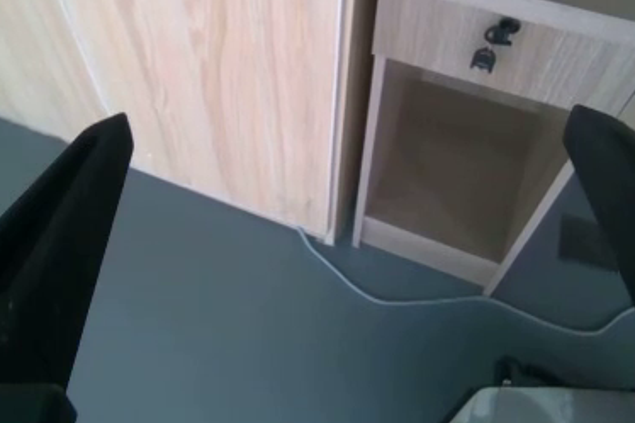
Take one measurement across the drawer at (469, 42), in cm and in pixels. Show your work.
Actual size: about 29.4 cm
Endpoints: (377, 17), (634, 88)
Size in the image = sqrt((634 - 377)^2 + (88 - 17)^2) = 267 px
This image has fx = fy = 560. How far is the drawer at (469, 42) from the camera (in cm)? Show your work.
Distance from the camera = focal length * actual size / size in the image = 560 * 29.4 / 267 = 61.7 cm
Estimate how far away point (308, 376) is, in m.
1.02
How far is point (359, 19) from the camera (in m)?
0.69
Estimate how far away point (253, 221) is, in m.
1.21
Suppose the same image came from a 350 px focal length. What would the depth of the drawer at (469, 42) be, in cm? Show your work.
Distance from the camera = focal length * actual size / size in the image = 350 * 29.4 / 267 = 38.5 cm
